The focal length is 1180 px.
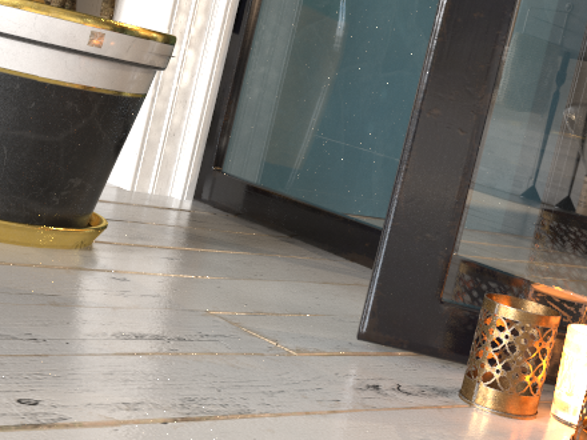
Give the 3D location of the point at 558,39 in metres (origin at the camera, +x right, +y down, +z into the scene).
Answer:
(0.29, -0.20, 1.29)

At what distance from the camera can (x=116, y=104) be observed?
149 centimetres

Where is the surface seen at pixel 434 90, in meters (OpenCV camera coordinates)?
(0.16, -0.14, 1.29)

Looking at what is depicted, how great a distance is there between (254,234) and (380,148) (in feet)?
0.87

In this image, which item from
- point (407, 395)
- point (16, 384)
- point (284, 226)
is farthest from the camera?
point (284, 226)

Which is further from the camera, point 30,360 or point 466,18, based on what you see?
point 466,18

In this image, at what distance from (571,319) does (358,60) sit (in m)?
0.81

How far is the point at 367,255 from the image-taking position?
1946mm

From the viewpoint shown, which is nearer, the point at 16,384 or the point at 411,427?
the point at 16,384

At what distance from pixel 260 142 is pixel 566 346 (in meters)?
1.06

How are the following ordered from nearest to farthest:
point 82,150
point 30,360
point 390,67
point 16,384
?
1. point 16,384
2. point 30,360
3. point 82,150
4. point 390,67

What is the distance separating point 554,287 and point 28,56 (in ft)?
2.20

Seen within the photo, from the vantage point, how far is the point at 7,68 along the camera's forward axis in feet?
4.62

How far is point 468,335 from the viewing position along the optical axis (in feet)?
4.36

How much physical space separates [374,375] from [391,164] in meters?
0.75

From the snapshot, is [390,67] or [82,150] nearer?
[82,150]

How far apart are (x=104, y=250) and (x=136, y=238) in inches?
5.6

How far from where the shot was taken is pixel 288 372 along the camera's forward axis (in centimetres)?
116

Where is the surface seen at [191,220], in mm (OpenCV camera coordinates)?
(-172, 0, 2016)

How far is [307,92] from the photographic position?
6.88 feet

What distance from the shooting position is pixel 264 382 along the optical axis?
1.11m

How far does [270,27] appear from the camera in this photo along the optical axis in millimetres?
2185

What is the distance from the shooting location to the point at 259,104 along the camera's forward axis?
219 centimetres
